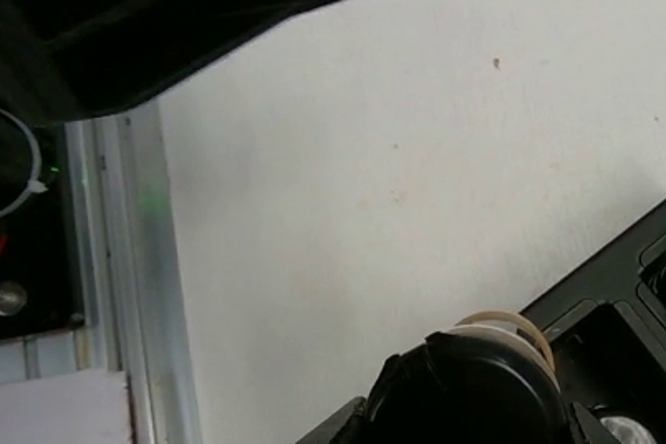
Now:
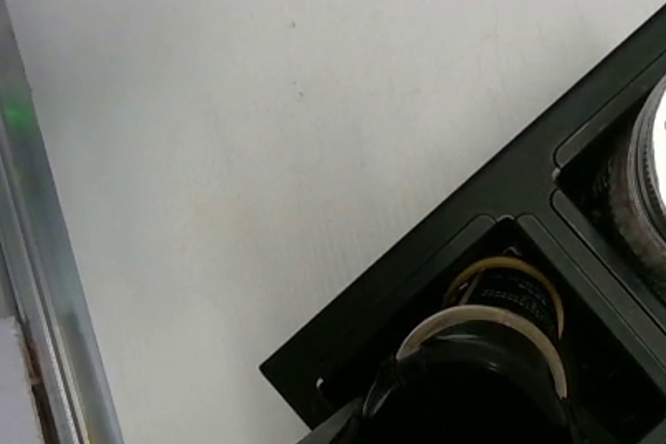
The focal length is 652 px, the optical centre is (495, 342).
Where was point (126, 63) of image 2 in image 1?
[252, 167]
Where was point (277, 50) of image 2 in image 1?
[380, 165]
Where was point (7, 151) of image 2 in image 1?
[138, 231]
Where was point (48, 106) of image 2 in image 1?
[181, 197]
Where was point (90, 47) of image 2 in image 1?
[223, 152]
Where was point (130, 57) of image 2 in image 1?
[255, 162]
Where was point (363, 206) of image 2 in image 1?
[442, 294]
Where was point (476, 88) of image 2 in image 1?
[543, 205]
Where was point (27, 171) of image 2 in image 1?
[152, 248]
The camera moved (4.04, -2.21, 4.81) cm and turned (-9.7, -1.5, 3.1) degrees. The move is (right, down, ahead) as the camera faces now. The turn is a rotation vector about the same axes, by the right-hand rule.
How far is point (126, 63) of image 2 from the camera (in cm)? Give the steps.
In image 1: (252, 167)
Lens distortion: small
With the camera's turn undone = (252, 167) rotated by (9.7, 1.5, -3.1) degrees = (245, 58)
Disparity in x = 245 - 126 = 119 px
Pixels from centre = 245 - 495 = -250 px
Depth = (focal length × move right - pixels from centre × move ahead) / disparity = (652 × 4.04 - (-250) × 4.81) / 119 = (2634.08 - (-1202.5)) / 119 = 3836.58 / 119 = 32.2 cm
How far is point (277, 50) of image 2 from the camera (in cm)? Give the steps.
In image 1: (380, 165)
Lens distortion: small
With the camera's turn undone = (380, 165) rotated by (9.7, 1.5, -3.1) degrees = (378, 47)
Disparity in x = 378 - 277 = 101 px
Pixels from centre = 378 - 495 = -117 px
Depth = (focal length × move right - pixels from centre × move ahead) / disparity = (652 × 4.04 - (-117) × 4.81) / 101 = (2634.08 - (-562.77)) / 101 = 3196.85 / 101 = 31.7 cm
